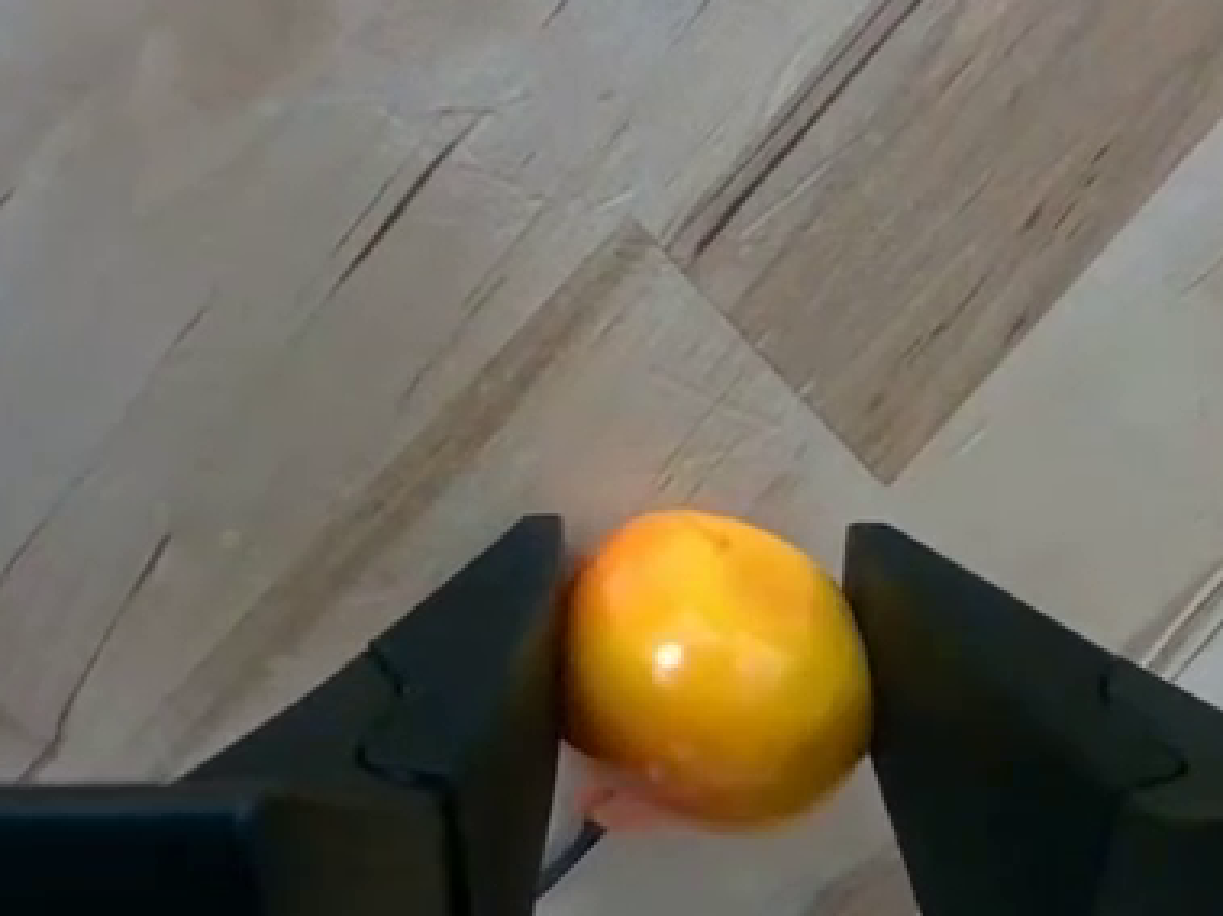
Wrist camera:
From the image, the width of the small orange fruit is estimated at 2.6cm.
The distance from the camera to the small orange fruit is 8.6cm.
